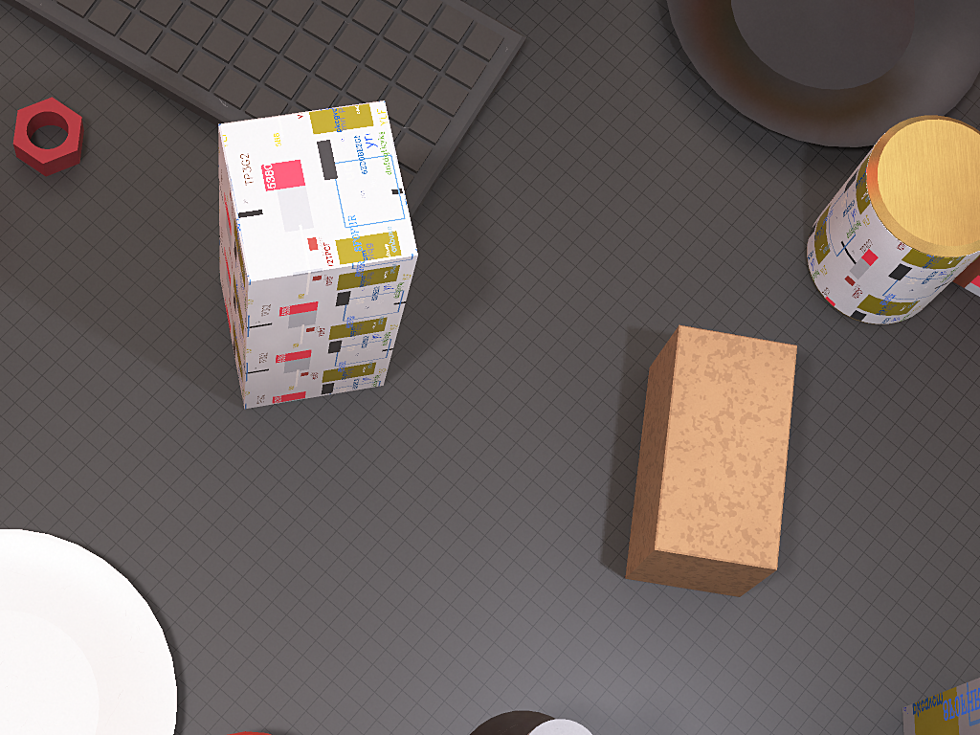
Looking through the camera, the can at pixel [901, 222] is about 36.3 in away.
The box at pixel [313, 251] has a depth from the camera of 31.3 in.
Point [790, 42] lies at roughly 41.9 in from the camera.
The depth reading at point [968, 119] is 42.1 in.
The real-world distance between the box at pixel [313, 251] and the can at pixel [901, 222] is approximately 11.7 in.
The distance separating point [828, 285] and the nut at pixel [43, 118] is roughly 16.3 in.
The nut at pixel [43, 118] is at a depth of 38.9 in.
